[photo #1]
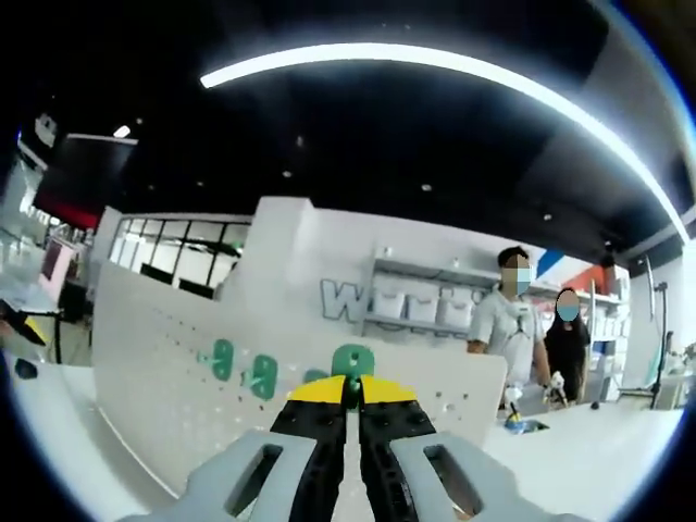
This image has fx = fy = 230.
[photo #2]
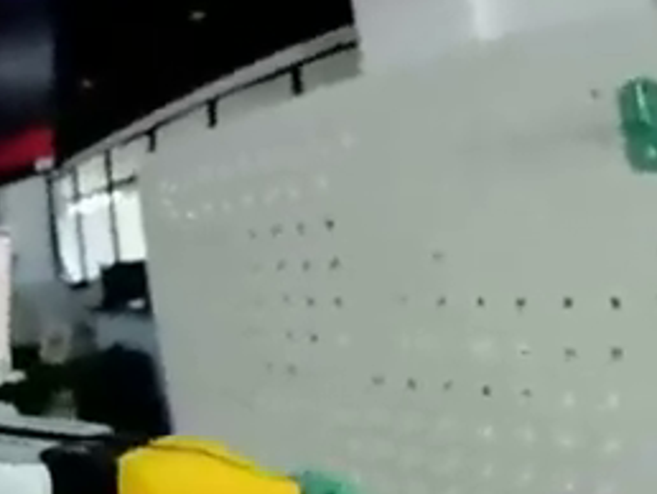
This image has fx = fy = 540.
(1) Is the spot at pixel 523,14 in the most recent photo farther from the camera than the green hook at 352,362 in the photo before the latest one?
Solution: Yes
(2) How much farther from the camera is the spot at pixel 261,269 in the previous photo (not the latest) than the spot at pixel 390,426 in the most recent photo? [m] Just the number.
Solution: 2.29
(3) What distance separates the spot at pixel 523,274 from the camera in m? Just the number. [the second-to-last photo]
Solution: 1.08
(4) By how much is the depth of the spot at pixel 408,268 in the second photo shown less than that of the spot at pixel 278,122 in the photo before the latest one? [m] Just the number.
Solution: 1.43
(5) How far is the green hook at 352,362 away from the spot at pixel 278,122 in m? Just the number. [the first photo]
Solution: 2.25
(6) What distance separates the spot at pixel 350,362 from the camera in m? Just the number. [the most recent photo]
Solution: 0.35
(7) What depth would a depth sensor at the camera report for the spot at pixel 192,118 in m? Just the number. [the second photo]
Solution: 4.88
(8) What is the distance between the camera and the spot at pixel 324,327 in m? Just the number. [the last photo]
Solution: 0.37
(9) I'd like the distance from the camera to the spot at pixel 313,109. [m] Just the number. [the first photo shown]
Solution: 1.58
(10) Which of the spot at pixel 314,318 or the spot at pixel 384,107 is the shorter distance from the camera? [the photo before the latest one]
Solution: spot at pixel 384,107
